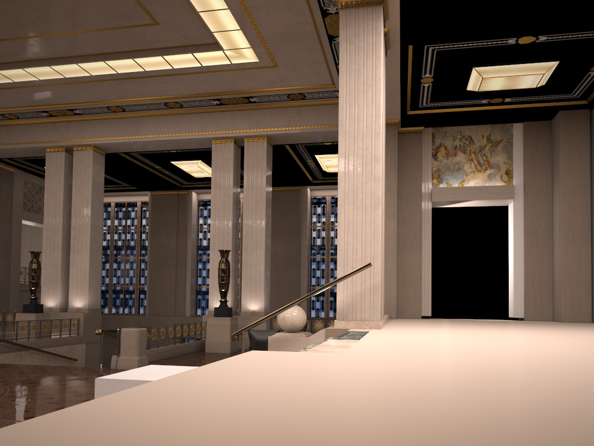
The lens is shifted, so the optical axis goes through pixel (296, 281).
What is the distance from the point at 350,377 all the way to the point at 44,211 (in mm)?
16591

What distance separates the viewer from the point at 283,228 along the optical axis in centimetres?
2200

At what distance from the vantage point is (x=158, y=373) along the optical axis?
12.8ft

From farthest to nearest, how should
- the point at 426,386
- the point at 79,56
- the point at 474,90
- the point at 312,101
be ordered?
1. the point at 312,101
2. the point at 79,56
3. the point at 474,90
4. the point at 426,386

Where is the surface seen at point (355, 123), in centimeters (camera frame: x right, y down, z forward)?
(95, -256, 827)

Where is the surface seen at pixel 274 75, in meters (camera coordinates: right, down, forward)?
(-0.60, -5.40, 13.42)

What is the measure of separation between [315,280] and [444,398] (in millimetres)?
20100

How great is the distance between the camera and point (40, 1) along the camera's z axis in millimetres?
10434

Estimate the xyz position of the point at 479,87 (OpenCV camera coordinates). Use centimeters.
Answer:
(414, -441, 1160)

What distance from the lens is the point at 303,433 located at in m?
1.57

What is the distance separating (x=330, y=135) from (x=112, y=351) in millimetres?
14867

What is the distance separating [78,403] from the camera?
22.2 feet

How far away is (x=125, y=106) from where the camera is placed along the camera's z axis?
50.8 ft

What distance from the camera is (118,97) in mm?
14980

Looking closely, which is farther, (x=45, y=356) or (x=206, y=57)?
(x=45, y=356)

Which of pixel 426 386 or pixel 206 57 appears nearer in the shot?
pixel 426 386

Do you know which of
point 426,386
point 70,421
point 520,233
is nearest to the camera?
point 70,421

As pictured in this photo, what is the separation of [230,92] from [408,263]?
7.00 m

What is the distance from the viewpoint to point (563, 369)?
10.8 feet

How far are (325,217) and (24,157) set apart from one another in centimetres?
1179

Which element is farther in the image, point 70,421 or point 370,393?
point 370,393

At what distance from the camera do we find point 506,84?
11427mm

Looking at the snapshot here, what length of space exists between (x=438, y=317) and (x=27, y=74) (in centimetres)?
1666
